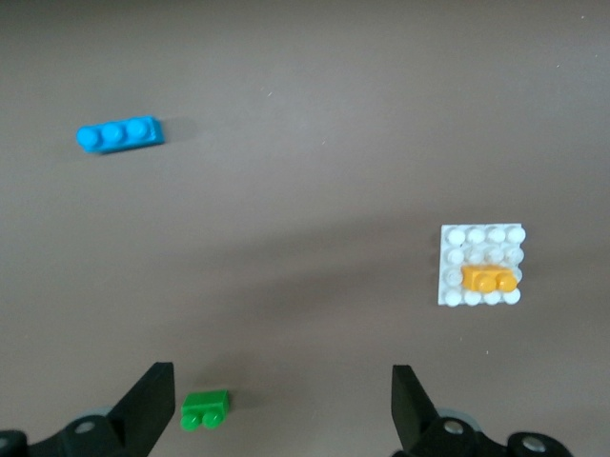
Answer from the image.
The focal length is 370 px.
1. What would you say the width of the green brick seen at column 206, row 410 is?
Looks like 0.069 meters.
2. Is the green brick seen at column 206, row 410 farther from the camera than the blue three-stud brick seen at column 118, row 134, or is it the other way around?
Farther: the green brick
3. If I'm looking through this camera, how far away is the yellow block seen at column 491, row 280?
About 0.525 meters from the camera.
